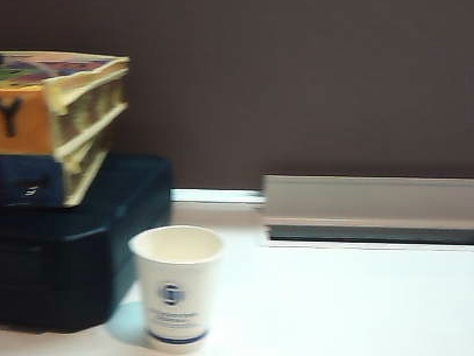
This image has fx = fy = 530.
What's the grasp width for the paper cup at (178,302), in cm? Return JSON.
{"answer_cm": 5.7}

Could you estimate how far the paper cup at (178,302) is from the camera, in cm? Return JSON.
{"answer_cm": 39.6}

